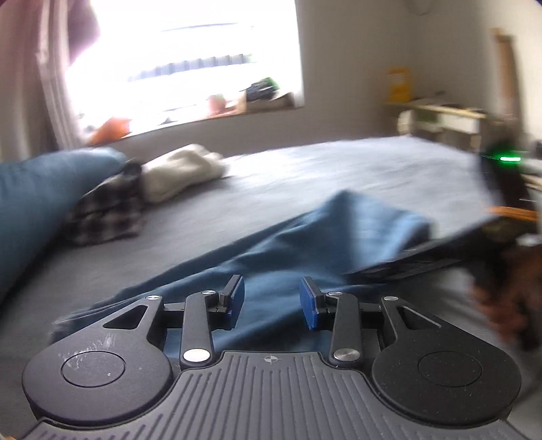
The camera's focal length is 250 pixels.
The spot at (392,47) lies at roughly 1.41 metres from the camera.
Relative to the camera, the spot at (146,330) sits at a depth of 0.07 metres.
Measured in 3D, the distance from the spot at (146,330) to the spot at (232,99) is 1.93 metres.
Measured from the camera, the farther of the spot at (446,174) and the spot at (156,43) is the spot at (156,43).
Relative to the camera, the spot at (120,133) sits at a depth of 1.29 metres.
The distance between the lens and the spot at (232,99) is 1.72 metres.
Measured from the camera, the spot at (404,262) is 0.17 metres away.
